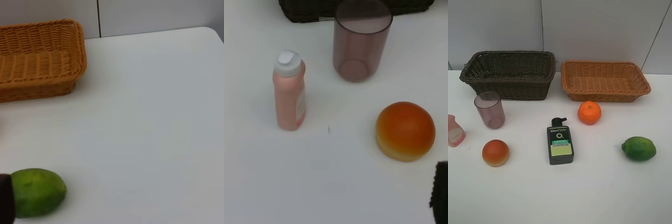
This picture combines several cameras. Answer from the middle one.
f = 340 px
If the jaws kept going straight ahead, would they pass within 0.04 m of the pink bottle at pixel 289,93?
no
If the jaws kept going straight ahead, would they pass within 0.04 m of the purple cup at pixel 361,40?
no
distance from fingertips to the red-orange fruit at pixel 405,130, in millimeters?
265 mm
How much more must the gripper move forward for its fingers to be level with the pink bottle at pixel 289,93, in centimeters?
22.2 cm
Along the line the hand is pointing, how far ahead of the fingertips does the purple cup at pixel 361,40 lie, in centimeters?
27.7 cm
